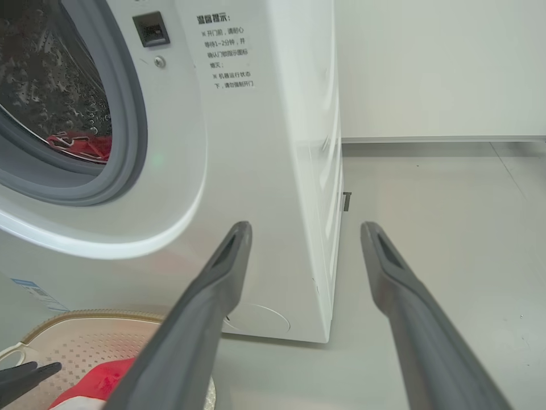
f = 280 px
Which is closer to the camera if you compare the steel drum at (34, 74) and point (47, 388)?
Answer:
point (47, 388)
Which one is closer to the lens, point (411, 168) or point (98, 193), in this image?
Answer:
point (98, 193)
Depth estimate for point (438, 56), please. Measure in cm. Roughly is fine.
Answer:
61
